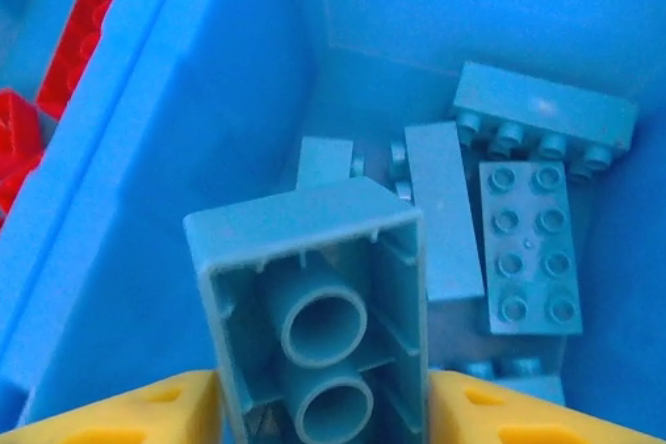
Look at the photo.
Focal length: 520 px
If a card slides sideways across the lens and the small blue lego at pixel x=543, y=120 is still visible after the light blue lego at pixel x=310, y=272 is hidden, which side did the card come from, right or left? Left.
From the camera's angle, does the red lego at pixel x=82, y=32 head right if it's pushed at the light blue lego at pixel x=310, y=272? Yes.
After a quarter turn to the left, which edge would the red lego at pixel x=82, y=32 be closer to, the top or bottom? Bottom.
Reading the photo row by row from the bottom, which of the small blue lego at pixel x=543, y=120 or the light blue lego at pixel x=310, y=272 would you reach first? The light blue lego.
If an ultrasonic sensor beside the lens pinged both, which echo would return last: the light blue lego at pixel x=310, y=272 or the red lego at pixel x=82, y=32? The red lego.
